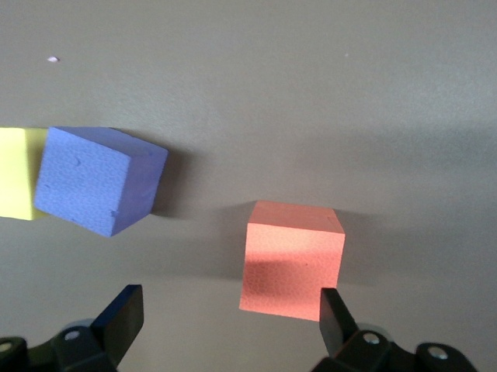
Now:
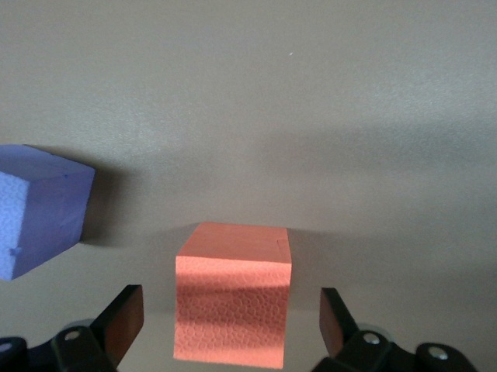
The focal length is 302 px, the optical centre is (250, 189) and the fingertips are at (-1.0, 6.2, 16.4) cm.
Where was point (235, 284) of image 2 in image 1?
[296, 249]
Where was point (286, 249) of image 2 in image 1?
[337, 224]
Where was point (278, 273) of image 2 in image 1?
[333, 242]
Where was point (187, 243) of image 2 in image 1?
[253, 215]
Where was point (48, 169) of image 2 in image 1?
[136, 147]
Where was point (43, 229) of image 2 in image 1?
[132, 197]
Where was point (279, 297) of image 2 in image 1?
[334, 262]
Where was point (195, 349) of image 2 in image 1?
[258, 302]
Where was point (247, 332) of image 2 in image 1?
[304, 289]
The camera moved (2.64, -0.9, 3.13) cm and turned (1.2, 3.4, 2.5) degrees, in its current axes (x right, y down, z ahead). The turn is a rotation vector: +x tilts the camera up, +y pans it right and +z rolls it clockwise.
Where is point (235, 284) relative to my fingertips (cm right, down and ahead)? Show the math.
Match in image 1: (296, 249)
Lens distortion: small
With the camera's turn undone = (296, 249) rotated by (-1.2, -3.4, -2.5) degrees = (281, 253)
Parallax in x = 281 - 235 = 46 px
Pixels from centre = 281 - 250 = 31 px
Depth = (focal length * move right - pixels from centre * move ahead) / parallax = (302 * 2.64 - 31 * 3.13) / 46 = (797.28 - 97.03) / 46 = 700.25 / 46 = 15.2 cm
Right of the camera = (x - centre x) * depth / focal length = (235 - 250) * 15.2 / 302 = -0.8 cm
Down from the camera = (y - centre y) * depth / focal length = (284 - 189) * 15.2 / 302 = 4.8 cm
From the fingertips = (right, down, depth) - fingertips = (-0.8, 4.8, 15.2) - (-1.0, 6.2, 16.4) = (0.2, -1.4, -1.2) cm
Between the fingers? maybe
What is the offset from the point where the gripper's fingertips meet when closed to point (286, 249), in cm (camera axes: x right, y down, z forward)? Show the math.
Match in image 1: (337, 224)
Lens distortion: small
With the camera's turn undone = (337, 224) rotated by (-1.2, -3.4, -2.5) degrees = (320, 226)
Parallax in x = 320 - 286 = 34 px
Pixels from centre = 320 - 250 = 70 px
Depth = (focal length * move right - pixels from centre * move ahead) / parallax = (302 * 2.64 - 70 * 3.13) / 34 = (797.28 - 219.1) / 34 = 578.18 / 34 = 17.0 cm
Right of the camera = (x - centre x) * depth / focal length = (286 - 250) * 17.0 / 302 = 2.0 cm
Down from the camera = (y - centre y) * depth / focal length = (249 - 189) * 17.0 / 302 = 3.4 cm
From the fingertips = (right, down, depth) - fingertips = (2.0, 3.4, 17.0) - (-1.0, 6.2, 16.4) = (3.0, -2.8, 0.6) cm
Between the fingers? no
